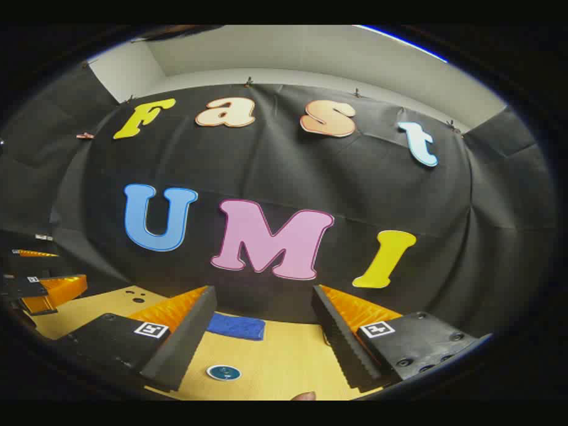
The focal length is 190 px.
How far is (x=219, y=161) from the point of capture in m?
0.579

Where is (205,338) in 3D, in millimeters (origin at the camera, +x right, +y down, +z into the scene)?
(-279, 525, 482)

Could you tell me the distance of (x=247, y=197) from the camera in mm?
586

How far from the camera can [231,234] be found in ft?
1.915

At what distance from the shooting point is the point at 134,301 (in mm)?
526

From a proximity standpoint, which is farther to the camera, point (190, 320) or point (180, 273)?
point (180, 273)

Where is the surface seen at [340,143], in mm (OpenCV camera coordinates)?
(204, -280, 587)

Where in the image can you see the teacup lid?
(223,372)

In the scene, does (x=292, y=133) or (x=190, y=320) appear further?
(x=292, y=133)

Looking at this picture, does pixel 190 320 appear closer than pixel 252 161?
Yes

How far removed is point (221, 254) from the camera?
0.587 m

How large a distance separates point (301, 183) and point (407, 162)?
0.474 meters

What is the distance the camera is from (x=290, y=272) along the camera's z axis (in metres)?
0.602

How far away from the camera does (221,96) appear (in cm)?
59.6

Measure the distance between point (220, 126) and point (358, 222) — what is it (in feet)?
2.052

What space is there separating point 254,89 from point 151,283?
1.049 metres

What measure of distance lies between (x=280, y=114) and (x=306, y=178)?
0.987ft

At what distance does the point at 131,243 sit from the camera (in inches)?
21.89
